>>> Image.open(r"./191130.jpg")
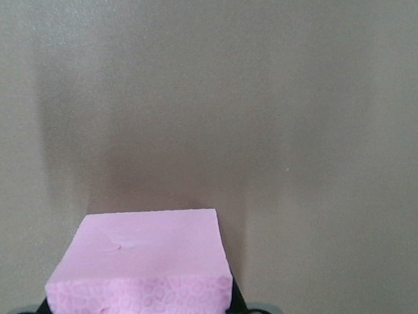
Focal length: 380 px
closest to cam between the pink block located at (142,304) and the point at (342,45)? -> The pink block located at (142,304) is closer.
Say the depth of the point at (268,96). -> Roughly 17.1 cm.
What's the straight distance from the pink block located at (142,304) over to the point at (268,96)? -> That's roughly 10.0 cm.
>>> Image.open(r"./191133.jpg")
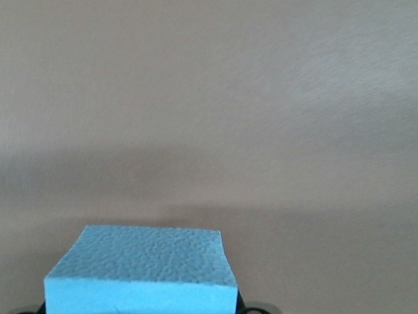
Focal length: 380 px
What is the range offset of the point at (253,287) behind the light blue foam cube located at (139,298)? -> About 11.4 cm.
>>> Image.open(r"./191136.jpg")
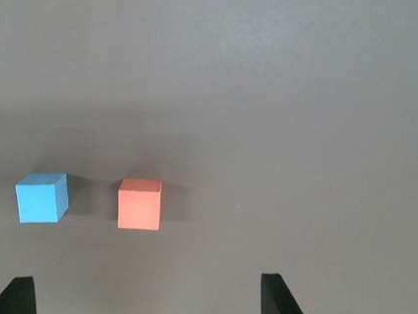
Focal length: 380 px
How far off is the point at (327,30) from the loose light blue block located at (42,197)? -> Roughly 48.9 cm in a straight line.
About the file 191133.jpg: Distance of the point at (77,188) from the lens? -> Roughly 21.7 cm from the viewpoint.
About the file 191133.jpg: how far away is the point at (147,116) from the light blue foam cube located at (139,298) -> Roughly 12.3 cm.
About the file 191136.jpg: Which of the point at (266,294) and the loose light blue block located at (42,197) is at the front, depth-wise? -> It's the point at (266,294).
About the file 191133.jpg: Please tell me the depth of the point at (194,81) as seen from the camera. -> That's 21.4 cm.
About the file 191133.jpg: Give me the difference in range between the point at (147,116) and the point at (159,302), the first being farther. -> About 10.4 cm further away.
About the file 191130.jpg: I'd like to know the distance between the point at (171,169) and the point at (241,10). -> Roughly 7.5 cm in a straight line.
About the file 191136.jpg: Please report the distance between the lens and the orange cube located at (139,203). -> Around 56.3 cm.
